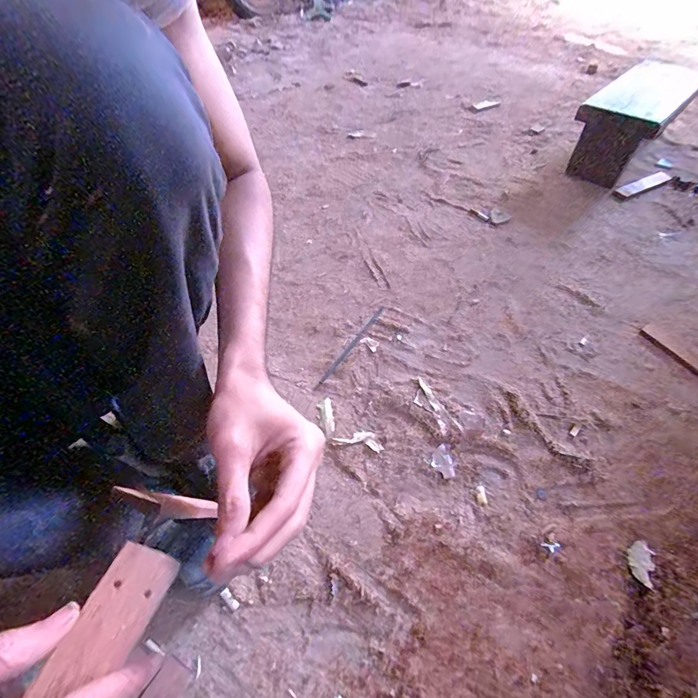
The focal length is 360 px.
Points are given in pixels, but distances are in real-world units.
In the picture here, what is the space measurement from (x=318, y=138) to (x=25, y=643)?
1.26 meters

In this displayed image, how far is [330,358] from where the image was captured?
62.6cm

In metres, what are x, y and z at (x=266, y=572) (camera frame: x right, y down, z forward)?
(-0.101, 0.274, 0.434)

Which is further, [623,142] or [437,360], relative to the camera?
[623,142]

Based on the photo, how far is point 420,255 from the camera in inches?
30.82

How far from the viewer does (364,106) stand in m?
1.35

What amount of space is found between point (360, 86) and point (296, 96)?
0.28 m

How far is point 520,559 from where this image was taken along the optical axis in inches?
17.49

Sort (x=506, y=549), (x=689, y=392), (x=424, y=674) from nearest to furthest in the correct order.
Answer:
1. (x=424, y=674)
2. (x=506, y=549)
3. (x=689, y=392)

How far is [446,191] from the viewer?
0.93 metres

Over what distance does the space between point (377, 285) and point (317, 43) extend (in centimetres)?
167.4

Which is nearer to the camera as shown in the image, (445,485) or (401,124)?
(445,485)

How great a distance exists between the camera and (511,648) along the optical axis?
1.299 feet

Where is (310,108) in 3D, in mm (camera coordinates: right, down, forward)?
(-146, -914, 1350)

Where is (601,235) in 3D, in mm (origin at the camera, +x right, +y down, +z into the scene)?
(576, -258, 809)

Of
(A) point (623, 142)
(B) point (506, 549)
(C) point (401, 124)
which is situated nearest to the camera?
(B) point (506, 549)

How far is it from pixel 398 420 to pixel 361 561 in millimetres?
199

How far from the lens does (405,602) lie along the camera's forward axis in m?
0.42

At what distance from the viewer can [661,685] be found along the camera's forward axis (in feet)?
1.19

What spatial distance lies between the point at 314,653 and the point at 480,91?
1.64m

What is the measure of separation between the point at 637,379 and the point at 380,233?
0.58m

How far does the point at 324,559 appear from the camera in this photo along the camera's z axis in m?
0.44

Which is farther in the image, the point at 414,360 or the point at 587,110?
the point at 587,110
